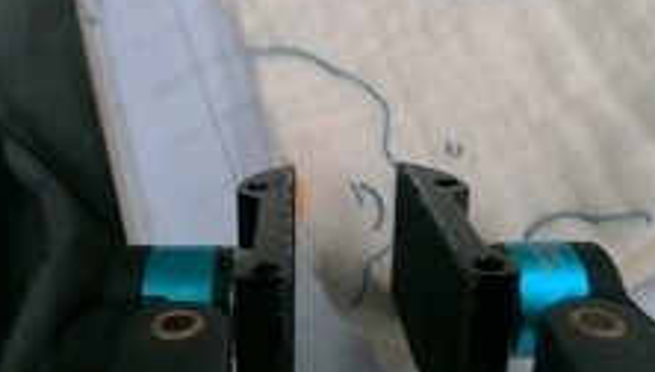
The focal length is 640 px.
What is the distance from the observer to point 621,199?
0.12 meters

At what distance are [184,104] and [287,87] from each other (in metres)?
0.03

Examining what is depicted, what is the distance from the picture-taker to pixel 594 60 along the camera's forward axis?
0.443 ft

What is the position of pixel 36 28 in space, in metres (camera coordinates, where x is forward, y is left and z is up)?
(0.328, 0.153, 0.083)

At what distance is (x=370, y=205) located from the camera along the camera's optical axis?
134mm

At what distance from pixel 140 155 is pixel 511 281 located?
0.367 feet

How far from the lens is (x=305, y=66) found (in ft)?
0.53

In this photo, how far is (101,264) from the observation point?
27.3 centimetres

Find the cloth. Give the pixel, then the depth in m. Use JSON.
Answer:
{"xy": [600, 33], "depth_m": 0.138}

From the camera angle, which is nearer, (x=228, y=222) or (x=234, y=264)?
(x=234, y=264)

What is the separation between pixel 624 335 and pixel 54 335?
22.9 centimetres

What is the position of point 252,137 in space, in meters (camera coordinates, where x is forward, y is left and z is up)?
(0.154, 0.018, 0.012)

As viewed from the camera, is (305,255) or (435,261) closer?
(435,261)

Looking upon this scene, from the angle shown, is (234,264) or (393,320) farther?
(393,320)

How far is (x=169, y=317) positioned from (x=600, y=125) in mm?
94

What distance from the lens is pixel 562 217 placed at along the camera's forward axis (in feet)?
0.39

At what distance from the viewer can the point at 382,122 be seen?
14.4 centimetres

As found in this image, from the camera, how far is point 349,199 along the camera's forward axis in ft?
0.45
